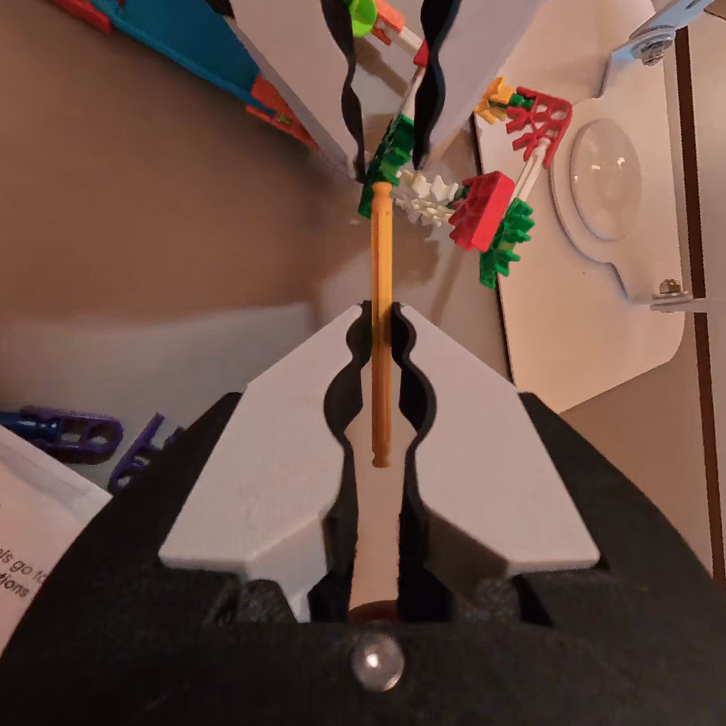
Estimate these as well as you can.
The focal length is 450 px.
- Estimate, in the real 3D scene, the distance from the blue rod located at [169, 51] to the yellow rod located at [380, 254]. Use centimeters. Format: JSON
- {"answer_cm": 8.4}
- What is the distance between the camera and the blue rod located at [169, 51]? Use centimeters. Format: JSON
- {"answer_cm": 13.0}
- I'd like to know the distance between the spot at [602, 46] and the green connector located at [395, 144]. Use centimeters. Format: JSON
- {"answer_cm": 18.8}
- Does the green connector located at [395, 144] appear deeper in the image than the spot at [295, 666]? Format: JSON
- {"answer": true}
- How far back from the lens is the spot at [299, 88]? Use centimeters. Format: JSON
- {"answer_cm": 10.6}
